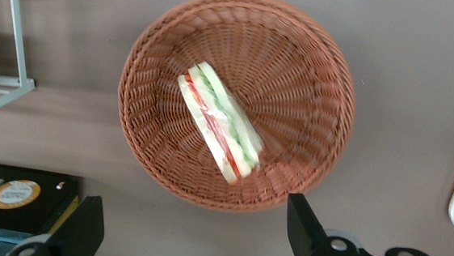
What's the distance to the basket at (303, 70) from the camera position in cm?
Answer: ~41.7 cm
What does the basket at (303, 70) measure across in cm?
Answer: ~29.3 cm
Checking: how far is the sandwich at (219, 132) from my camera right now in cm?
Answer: ~35.8 cm
